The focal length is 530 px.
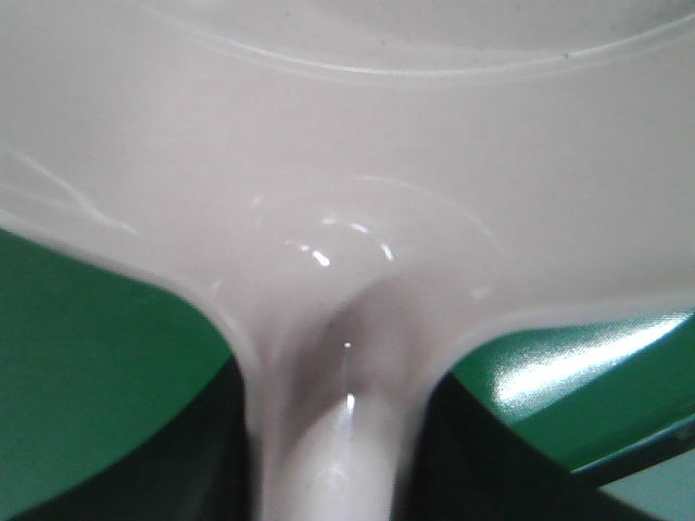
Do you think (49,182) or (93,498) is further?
(49,182)

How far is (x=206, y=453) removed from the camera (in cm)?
7.0

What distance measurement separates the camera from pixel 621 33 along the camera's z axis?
11.2cm

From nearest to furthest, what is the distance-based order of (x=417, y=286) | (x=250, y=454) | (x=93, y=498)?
(x=93, y=498)
(x=250, y=454)
(x=417, y=286)

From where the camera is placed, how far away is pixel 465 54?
0.116 metres

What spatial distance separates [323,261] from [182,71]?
53mm

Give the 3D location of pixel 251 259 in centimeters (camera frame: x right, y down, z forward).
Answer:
(-1.9, 0.5, 12.3)

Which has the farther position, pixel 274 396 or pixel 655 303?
pixel 655 303

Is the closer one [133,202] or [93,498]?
[93,498]

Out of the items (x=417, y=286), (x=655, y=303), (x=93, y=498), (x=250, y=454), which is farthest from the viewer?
(x=655, y=303)

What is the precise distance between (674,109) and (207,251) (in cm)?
10.7

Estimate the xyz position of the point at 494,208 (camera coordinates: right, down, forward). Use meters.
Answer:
(0.036, -0.006, 0.120)

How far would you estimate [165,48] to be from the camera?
0.391 ft

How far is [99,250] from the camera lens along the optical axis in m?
0.146

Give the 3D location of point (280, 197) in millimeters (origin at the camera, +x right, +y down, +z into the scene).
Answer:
(-12, -9, 123)

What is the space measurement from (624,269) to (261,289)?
0.082 meters

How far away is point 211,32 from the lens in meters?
0.118

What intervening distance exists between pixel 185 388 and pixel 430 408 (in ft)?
0.587

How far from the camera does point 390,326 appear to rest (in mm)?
111

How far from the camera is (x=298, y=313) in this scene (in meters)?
0.113

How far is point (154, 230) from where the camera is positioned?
4.99 inches

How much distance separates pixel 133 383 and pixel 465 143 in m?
0.187
